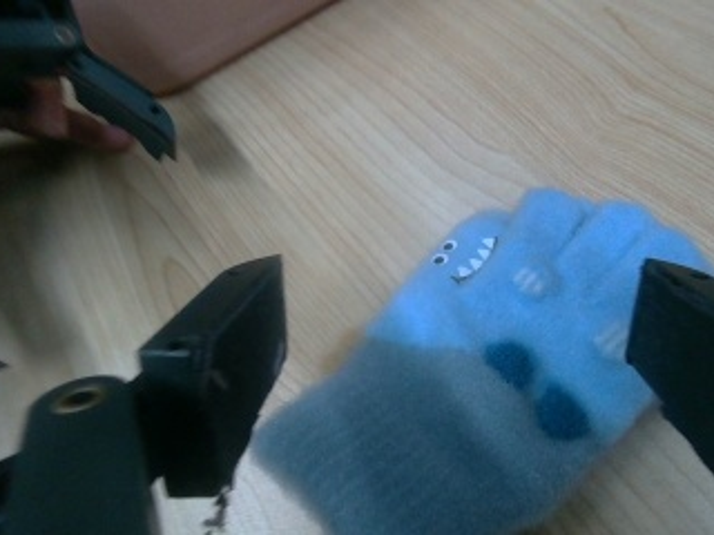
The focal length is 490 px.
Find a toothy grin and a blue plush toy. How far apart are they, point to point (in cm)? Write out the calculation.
Toothy grin: pixel (467, 270), depth ≈ 15.1 cm
Blue plush toy: pixel (445, 440), depth ≈ 12.1 cm
Offset across the image ≈ 4.3 cm
Depth offset = 15.1 - 12.1 = 3.0 cm
Straight-line distance = √(offset across the image² + depth offset²) = √(4.3² + 3.0²) = 5.2 cm
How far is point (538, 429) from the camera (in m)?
0.120
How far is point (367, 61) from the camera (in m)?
0.233
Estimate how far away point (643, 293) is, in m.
0.090
